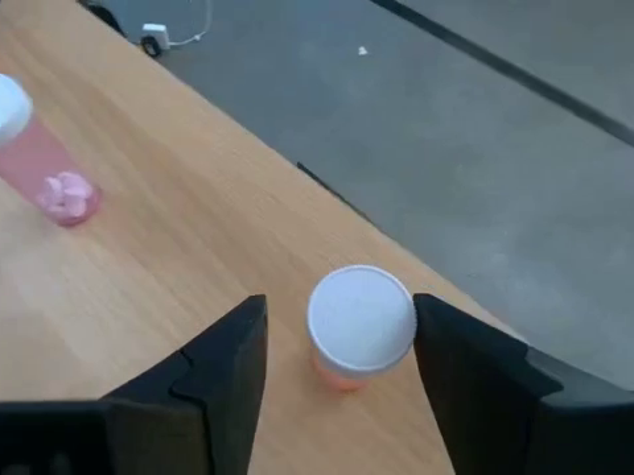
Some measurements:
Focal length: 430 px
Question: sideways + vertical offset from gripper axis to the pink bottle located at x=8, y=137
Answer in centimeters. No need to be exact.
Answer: The alignment correction needed for the pink bottle located at x=8, y=137 in gripper coordinates is 10 centimeters to the left and 4 centimeters up.

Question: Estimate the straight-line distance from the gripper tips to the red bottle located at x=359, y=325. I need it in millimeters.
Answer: About 10 millimeters from the red bottle located at x=359, y=325.

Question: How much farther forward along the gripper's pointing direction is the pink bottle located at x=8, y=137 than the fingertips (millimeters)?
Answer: Roughly 35 millimeters ahead of the tips.

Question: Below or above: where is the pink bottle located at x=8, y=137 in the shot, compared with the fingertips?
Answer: In the shot, the pink bottle located at x=8, y=137 is above the fingertips.

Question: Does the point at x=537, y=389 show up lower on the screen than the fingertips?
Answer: Yes.

